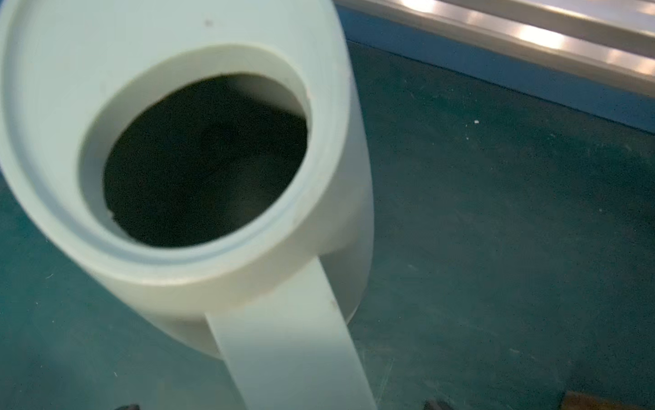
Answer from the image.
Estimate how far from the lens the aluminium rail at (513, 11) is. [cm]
20.4 centimetres
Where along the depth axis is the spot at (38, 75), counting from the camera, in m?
0.066 metres
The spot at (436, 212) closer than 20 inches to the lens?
yes
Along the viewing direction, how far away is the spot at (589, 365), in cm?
20.5 centimetres
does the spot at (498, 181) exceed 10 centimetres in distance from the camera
yes
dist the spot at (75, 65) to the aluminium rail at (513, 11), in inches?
9.0 inches
